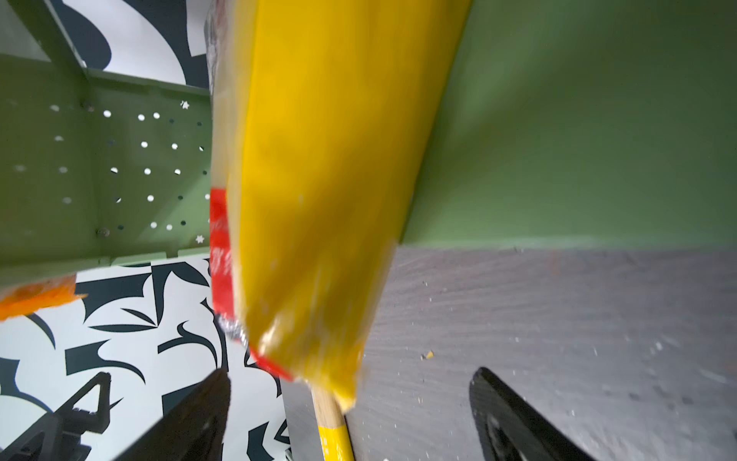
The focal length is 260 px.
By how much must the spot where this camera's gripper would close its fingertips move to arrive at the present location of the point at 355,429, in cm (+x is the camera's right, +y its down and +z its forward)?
(0.4, 23.8, 30.8)

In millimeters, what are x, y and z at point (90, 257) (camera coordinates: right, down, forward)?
(-278, 24, 272)

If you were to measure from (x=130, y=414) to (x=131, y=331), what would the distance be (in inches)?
7.35

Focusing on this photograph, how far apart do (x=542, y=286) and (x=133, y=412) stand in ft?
3.006

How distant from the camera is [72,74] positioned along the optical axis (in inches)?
10.51

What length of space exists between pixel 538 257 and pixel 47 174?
1.430 feet

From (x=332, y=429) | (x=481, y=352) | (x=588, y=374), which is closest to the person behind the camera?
(x=588, y=374)

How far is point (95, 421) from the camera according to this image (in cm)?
35.8

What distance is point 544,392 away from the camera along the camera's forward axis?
17.4cm

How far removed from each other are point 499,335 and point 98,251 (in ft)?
1.322

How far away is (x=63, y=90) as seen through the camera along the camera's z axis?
10.37 inches

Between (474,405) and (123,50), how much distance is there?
509 millimetres

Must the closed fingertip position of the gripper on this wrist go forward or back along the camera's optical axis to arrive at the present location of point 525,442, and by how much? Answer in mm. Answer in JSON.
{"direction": "back", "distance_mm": 28}

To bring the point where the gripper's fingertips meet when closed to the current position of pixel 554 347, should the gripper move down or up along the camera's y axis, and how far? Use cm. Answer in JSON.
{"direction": "down", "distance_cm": 1.9}

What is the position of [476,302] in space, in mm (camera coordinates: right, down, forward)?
(100, 54, 209)

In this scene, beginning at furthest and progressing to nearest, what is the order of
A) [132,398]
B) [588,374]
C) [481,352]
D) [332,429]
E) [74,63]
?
[132,398], [332,429], [74,63], [481,352], [588,374]

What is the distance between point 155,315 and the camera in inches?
28.16

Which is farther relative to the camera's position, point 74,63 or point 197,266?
point 197,266

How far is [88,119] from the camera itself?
283mm

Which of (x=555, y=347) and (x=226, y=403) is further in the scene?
(x=555, y=347)

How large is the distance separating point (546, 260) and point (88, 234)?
422 millimetres

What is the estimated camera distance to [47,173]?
0.828 feet

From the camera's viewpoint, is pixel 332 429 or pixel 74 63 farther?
pixel 332 429

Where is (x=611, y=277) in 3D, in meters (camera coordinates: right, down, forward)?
(0.141, 0.023, 0.141)

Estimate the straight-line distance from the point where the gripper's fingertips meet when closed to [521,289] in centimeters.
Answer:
14.7

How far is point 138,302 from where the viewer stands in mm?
704

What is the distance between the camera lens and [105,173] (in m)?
0.292
